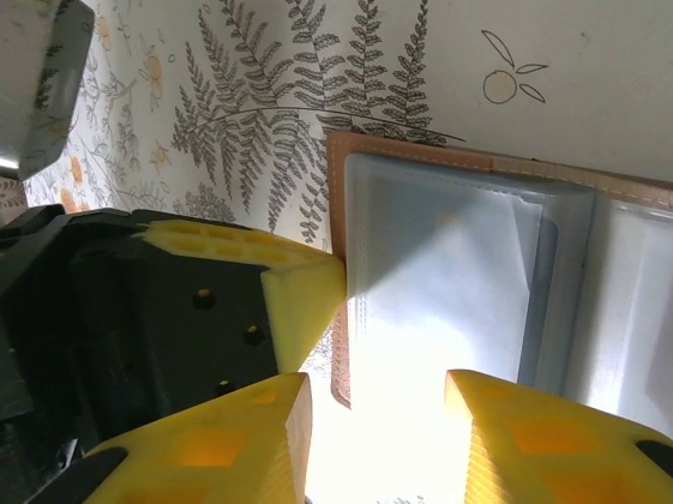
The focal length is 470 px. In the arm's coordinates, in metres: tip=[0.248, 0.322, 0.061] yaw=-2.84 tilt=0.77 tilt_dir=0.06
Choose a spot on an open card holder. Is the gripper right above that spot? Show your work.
Open card holder: at (442, 277)
Where the gripper would land: (481, 322)
Error right in the image ≈ -0.012 m
Error up in the image ≈ 0.009 m
Image right, in the arm's axes = (cos(yaw), sin(yaw)) = (cos(-2.84), sin(-2.84)) = (-0.955, -0.297)
Image up, in the arm's axes = (-sin(yaw), cos(yaw)) = (0.297, -0.955)
Move = error right * image right + error up * image up = -0.012 * (-0.955, -0.297) + 0.009 * (0.297, -0.955) = (0.014, -0.005) m
Target = tip + move = (0.248, 0.322) + (0.014, -0.005) = (0.262, 0.317) m
Length of the move = sqrt(0.014^2 + (-0.005)^2) = 0.015 m
Lined up (within 0.02 m)? 0.015 < 0.02, so yes
